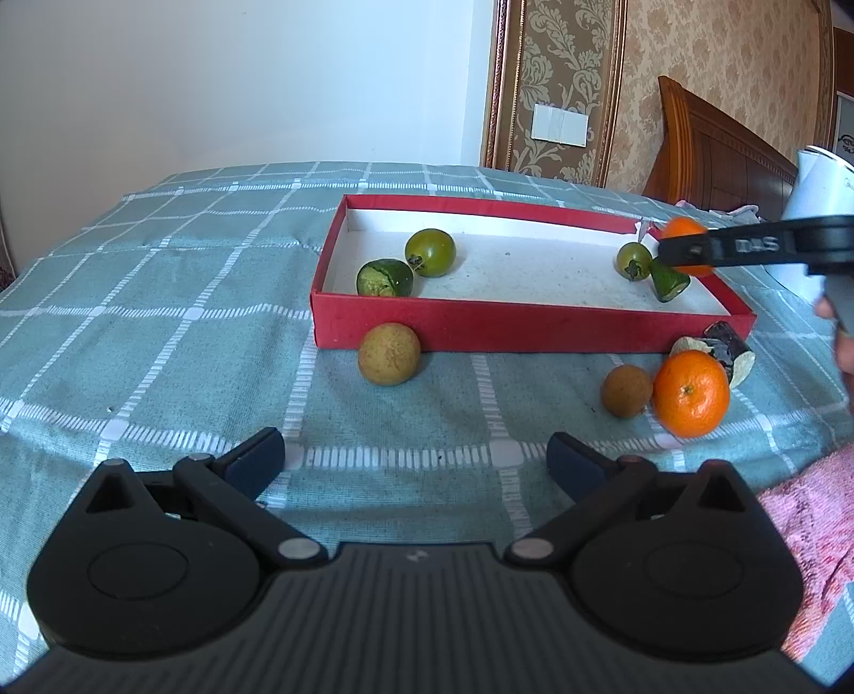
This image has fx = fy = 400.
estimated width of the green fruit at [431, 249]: 1.4 inches
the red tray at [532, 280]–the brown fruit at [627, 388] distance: 5.4 inches
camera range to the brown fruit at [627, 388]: 6.7 inches
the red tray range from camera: 11.4 inches
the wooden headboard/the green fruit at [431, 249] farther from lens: the wooden headboard
